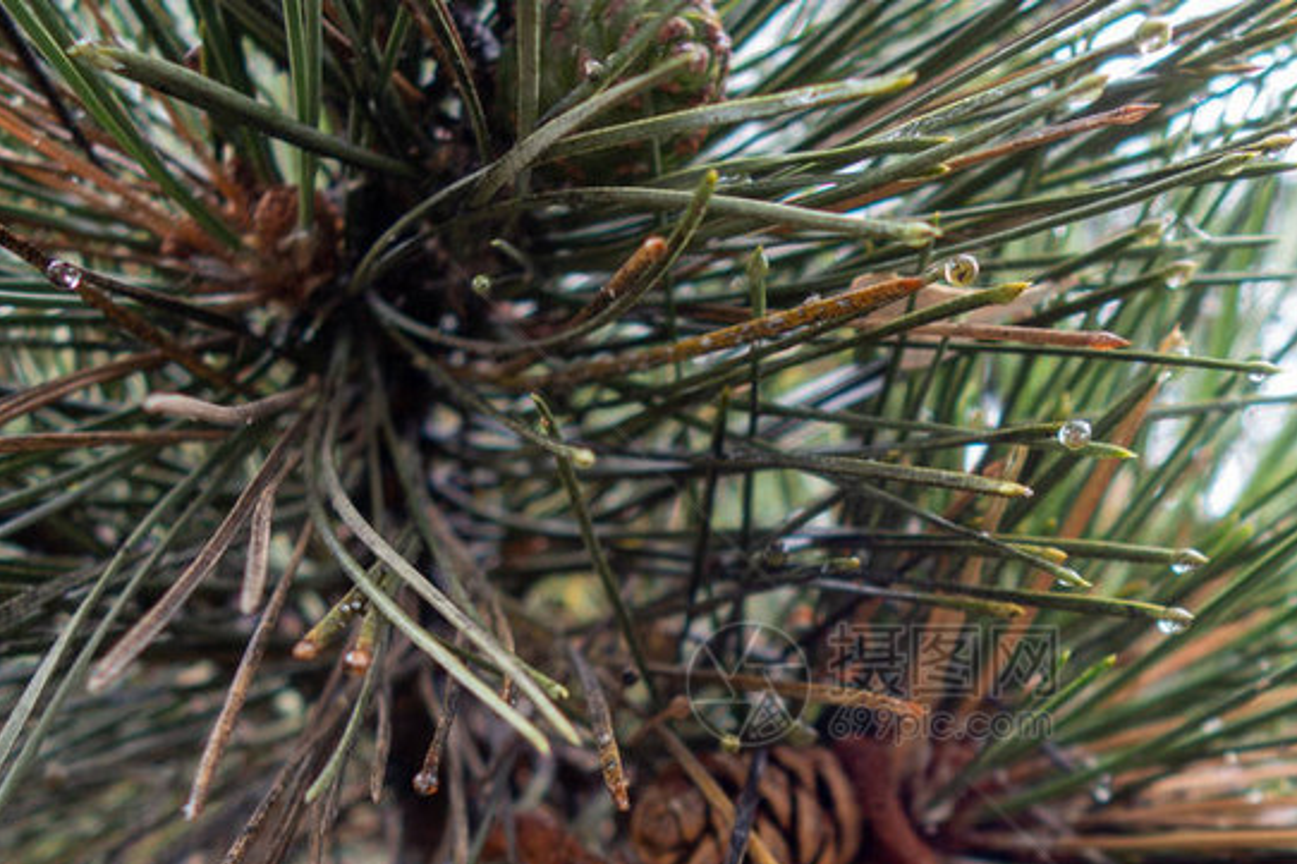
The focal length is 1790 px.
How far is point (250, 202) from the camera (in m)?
0.273
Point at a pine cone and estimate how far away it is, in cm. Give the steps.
Pixel: (781, 826)
Edges: (637, 848), (857, 812)
Size in pixels = sqrt((857 - 637)**2 + (848 - 812)**2) = 223 px
True size ~ 3.5 cm
Distance from the camera = focal length * true size / size in pixels = 1790 * 3.5 / 223 = 28.1 cm
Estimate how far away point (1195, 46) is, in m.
0.273
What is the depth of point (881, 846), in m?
0.296
